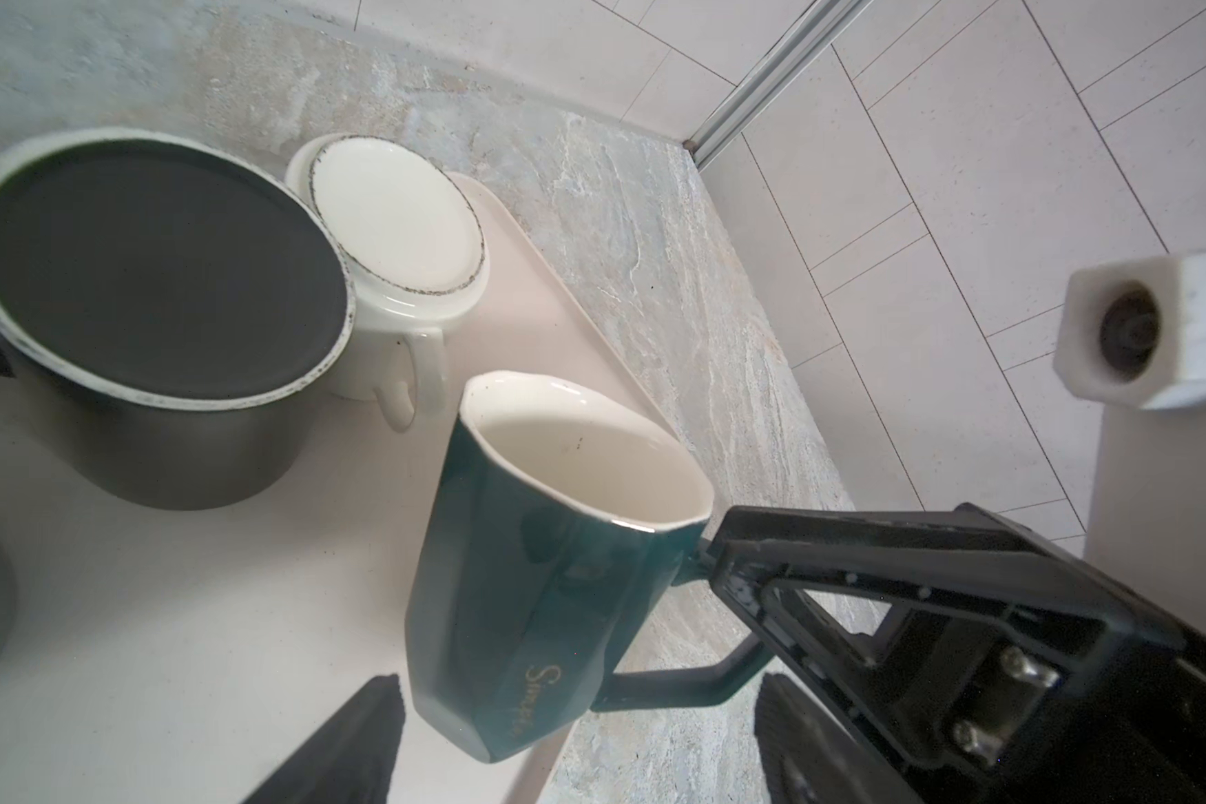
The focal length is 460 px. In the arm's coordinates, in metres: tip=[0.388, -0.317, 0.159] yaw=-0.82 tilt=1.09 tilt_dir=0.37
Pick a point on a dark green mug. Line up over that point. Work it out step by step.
Dark green mug: pixel (572, 508)
Going straight down, the gripper lands at: (475, 704)
Gap right in the picture: about -0.003 m
Gap up in the picture: about 0.037 m
Picture right, in the arm's axes = (cos(yaw), sin(yaw)) = (cos(-0.82), sin(-0.82)) = (0.682, -0.731)
Picture up, in the arm's axes = (-sin(yaw), cos(yaw)) = (0.731, 0.682)
Move = gap right * picture right + gap up * picture up = -0.003 * (0.682, -0.731) + 0.037 * (0.731, 0.682) = (0.025, 0.027) m
Target = tip + move = (0.388, -0.317) + (0.025, 0.027) = (0.413, -0.290) m
Distance to move = sqrt(0.025^2 + 0.027^2) = 0.037 m
Already lined up (within 0.02 m)? 0.037 >= 0.02, so no
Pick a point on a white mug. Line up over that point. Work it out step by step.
White mug: pixel (392, 209)
Going straight down, the gripper lands at: (475, 704)
Gap right in the picture: about -0.049 m
Gap up in the picture: about 0.162 m
Picture right, in the arm's axes = (cos(yaw), sin(yaw)) = (cos(-0.82), sin(-0.82)) = (0.682, -0.731)
Picture up, in the arm's axes = (-sin(yaw), cos(yaw)) = (0.731, 0.682)
Move = gap right * picture right + gap up * picture up = -0.049 * (0.682, -0.731) + 0.162 * (0.731, 0.682) = (0.085, 0.146) m
Target = tip + move = (0.388, -0.317) + (0.085, 0.146) = (0.473, -0.171) m
Distance to move = sqrt(0.085^2 + 0.146^2) = 0.169 m
Already lined up (within 0.02 m)? 0.169 >= 0.02, so no
